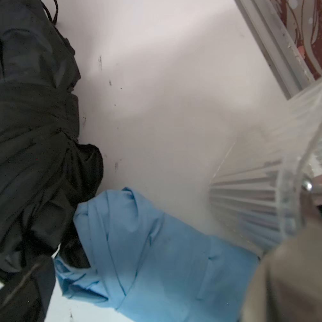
<question>Which side would I find the black umbrella at [6, 139] on relative to my fingers, left or right? Format: JSON</question>
<answer>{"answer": "left"}</answer>
<question>Please report the up or down distance, in the wrist camera image, between the gripper's pointing line and the black umbrella at [6, 139]. [centimeters] Format: JSON Positive means up.</question>
<answer>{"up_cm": 3.9}</answer>
<question>Quick one: depth of the black umbrella at [6, 139]? [centimeters] Format: JSON</question>
<answer>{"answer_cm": 11.3}</answer>
